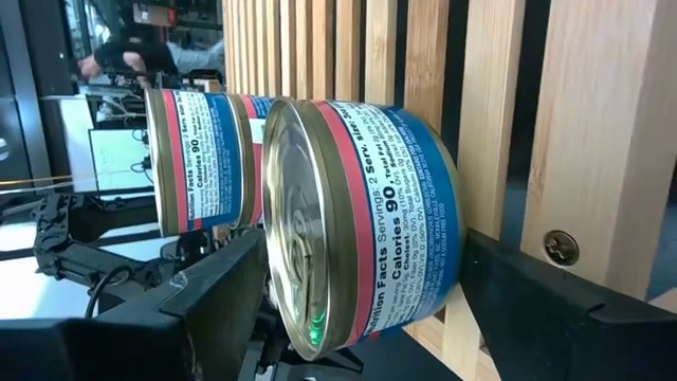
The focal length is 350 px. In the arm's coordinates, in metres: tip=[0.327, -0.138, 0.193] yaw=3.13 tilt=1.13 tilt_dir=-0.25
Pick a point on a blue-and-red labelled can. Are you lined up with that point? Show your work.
Blue-and-red labelled can: pixel (360, 216)
Going straight down, the gripper lands at: (370, 247)
Gap right in the image ≈ 0.015 m (measured parallel to the ground, though from here the point appears left of the landing spot)
Gap up in the image ≈ 0.014 m
Image right, in the arm's axes = (cos(yaw), sin(yaw)) = (cos(3.13), sin(3.13)) = (-1.000, 0.012)
Image up, in the arm's axes = (-sin(yaw), cos(yaw)) = (-0.012, -1.000)
Move = gap right * image right + gap up * image up = 0.015 * (-1.000, 0.012) + 0.014 * (-0.012, -1.000) = (-0.015, -0.014) m
Goal = tip + move = (0.327, -0.138) + (-0.015, -0.014) = (0.312, -0.152) m
Length of the move = sqrt((-0.015)^2 + (-0.014)^2) = 0.021 m
Lined up (within 0.02 m)? 0.021 >= 0.02, so no
